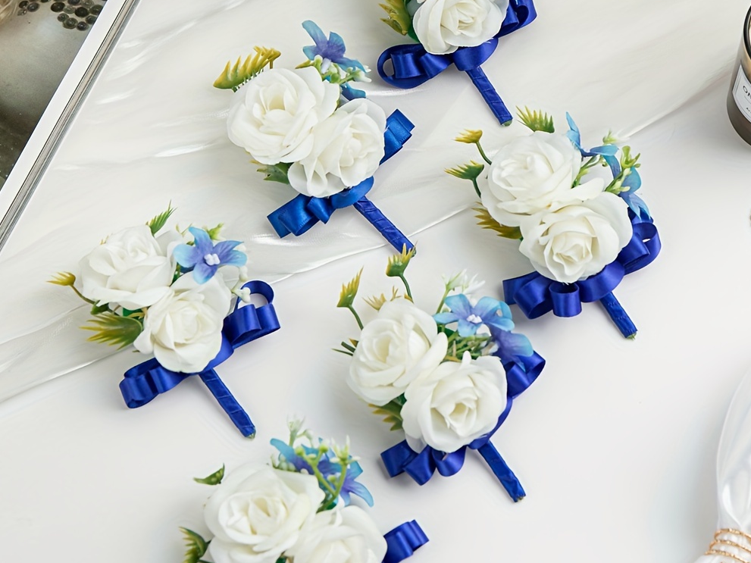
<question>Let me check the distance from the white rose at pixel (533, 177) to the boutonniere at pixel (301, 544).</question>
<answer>7.4 inches</answer>
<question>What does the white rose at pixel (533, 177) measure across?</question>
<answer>1.9 inches</answer>
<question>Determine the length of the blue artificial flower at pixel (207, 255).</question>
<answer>1.2 inches</answer>
